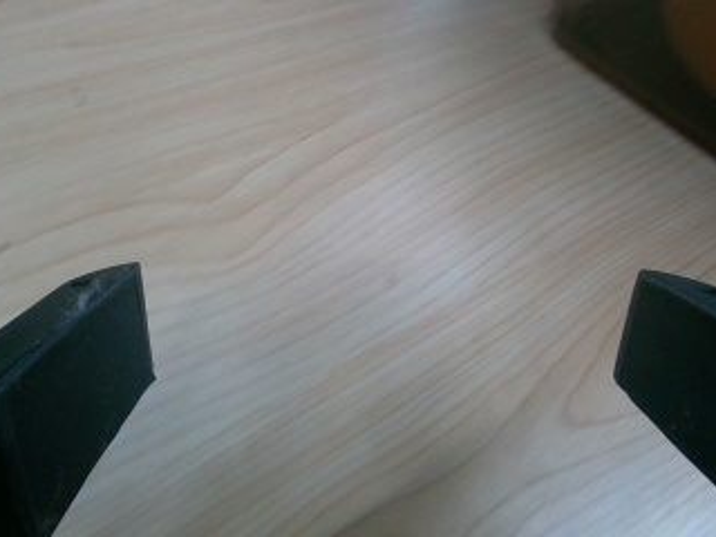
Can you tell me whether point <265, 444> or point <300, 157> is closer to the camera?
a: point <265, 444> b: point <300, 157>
a: point <265, 444>
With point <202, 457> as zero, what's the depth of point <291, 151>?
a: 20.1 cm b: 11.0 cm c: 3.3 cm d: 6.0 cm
d: 6.0 cm
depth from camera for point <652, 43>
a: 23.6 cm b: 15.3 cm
a: 23.6 cm
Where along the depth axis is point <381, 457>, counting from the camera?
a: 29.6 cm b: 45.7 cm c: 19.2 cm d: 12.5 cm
d: 12.5 cm
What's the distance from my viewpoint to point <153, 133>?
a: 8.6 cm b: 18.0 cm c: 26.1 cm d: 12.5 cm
b: 18.0 cm
